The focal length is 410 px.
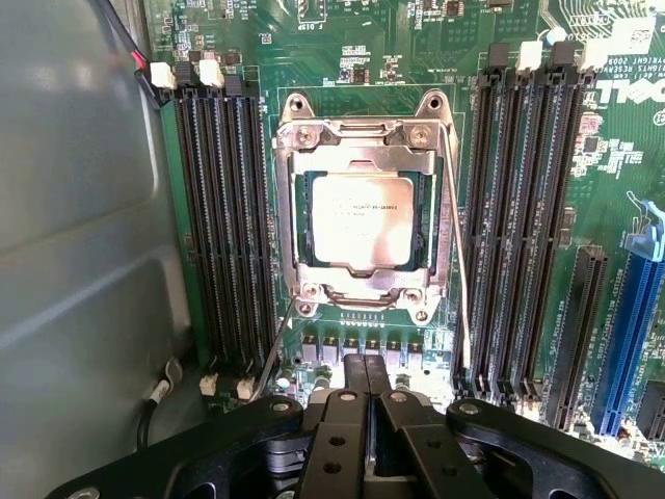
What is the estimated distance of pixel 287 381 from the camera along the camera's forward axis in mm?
215

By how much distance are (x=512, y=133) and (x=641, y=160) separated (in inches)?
2.01

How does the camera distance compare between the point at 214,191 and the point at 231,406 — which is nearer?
the point at 214,191

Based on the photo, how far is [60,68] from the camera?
0.132 metres

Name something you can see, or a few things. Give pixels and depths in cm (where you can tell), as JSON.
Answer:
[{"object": "cpu", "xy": [363, 220], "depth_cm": 17.6}, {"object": "board", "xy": [416, 47], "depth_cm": 15.7}, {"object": "thin wire lever", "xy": [458, 239]}]

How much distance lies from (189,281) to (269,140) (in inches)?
3.32

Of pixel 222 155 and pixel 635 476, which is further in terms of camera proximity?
pixel 222 155

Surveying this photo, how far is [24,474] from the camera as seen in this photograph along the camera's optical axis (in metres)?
0.130

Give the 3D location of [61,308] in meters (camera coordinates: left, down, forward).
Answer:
(0.093, 0.019, 0.140)

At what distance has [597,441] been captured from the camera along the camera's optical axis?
0.204m

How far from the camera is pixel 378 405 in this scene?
11.2cm

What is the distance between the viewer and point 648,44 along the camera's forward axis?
144mm

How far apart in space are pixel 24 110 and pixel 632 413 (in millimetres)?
275

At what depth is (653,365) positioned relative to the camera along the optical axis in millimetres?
185

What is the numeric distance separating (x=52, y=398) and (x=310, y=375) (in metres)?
0.117

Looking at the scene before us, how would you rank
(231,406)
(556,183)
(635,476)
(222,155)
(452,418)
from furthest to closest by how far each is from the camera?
1. (231,406)
2. (222,155)
3. (556,183)
4. (452,418)
5. (635,476)

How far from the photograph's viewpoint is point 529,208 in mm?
168

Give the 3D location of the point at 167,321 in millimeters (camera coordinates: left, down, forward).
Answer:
(84, 35, 209)
